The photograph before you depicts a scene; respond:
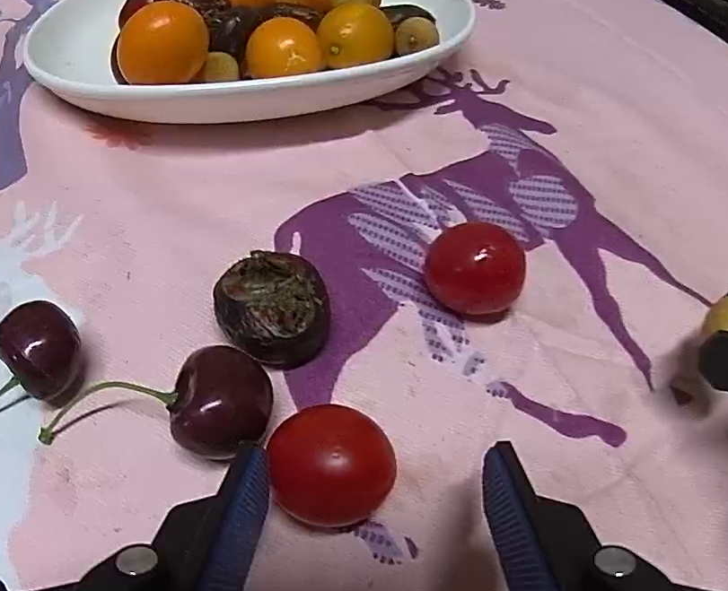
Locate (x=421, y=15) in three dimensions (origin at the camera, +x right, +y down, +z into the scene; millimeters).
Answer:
(30, -150, 268)

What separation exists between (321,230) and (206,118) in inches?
2.87

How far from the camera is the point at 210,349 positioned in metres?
0.14

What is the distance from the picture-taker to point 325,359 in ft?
0.54

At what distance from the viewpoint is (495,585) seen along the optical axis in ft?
0.40

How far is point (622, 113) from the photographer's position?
27.9cm

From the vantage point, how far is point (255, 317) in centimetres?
15.2

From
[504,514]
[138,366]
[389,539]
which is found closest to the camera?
[504,514]

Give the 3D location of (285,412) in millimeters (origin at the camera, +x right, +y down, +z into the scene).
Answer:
(-22, 33, 152)

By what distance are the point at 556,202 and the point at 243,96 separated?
0.13 m

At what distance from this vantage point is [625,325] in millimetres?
179

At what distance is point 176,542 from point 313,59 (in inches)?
8.14

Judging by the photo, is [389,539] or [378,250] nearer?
[389,539]

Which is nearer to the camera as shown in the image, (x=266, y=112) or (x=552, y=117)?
(x=266, y=112)

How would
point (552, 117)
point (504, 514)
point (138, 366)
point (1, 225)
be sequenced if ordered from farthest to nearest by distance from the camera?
point (552, 117) → point (1, 225) → point (138, 366) → point (504, 514)

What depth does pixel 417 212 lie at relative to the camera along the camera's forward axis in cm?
20.7

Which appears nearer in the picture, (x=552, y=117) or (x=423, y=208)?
(x=423, y=208)

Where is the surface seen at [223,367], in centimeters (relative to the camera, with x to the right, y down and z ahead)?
(-3.5, 1.8, 13.4)

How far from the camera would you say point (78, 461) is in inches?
5.28

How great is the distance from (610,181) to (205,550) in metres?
0.23

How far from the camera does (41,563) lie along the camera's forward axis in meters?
0.11

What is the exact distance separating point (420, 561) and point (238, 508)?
0.06 m

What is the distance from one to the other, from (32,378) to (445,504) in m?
0.12
